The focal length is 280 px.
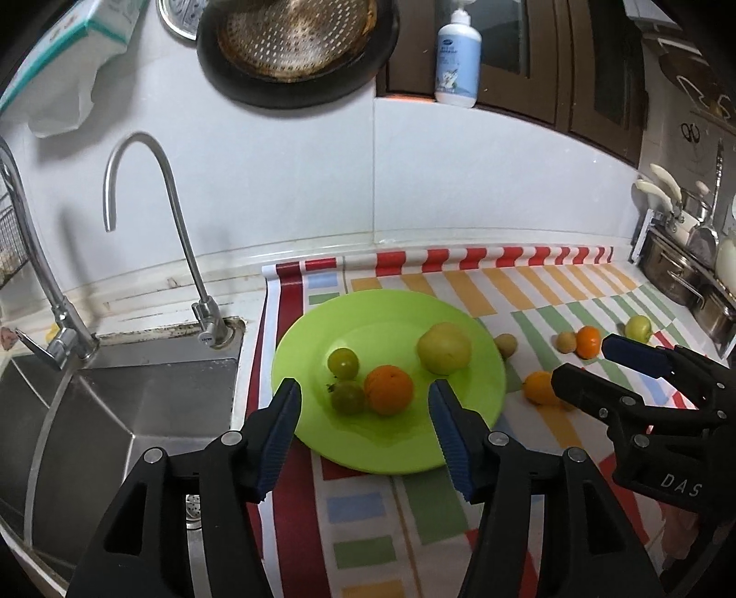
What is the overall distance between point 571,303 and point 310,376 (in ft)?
1.312

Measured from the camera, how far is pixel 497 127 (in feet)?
1.009

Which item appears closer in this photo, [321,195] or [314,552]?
[314,552]

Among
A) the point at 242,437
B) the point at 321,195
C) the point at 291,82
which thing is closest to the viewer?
the point at 242,437

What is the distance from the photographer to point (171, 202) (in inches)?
8.37

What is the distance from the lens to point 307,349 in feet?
0.912

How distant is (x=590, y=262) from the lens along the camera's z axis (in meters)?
0.470

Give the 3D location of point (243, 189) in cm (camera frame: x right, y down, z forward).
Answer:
(-15.4, -15.7, 31.2)

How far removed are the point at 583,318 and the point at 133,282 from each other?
0.705m

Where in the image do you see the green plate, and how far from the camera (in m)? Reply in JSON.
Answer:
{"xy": [391, 317], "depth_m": 0.325}

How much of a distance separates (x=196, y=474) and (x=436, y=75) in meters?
0.464

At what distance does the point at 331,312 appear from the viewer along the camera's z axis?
1.051ft

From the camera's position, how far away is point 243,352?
0.298 metres

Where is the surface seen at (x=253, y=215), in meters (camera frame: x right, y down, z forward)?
(-0.147, -0.128, 0.337)

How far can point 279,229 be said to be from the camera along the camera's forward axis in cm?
35.8

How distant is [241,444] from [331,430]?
148 millimetres

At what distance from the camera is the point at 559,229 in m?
0.437

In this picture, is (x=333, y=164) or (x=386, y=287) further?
(x=386, y=287)
